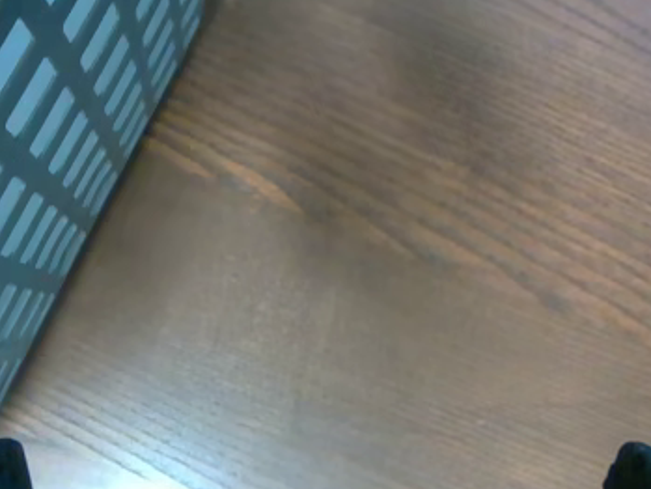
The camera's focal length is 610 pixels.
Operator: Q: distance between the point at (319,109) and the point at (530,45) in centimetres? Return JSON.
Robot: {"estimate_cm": 15.6}
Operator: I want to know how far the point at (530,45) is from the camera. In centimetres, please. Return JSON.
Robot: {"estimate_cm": 42.4}
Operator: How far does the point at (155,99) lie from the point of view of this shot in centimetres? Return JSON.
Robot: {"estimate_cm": 33.5}
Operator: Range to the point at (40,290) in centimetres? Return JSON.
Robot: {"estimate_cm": 28.5}
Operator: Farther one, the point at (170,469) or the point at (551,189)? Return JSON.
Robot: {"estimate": "point at (551,189)"}
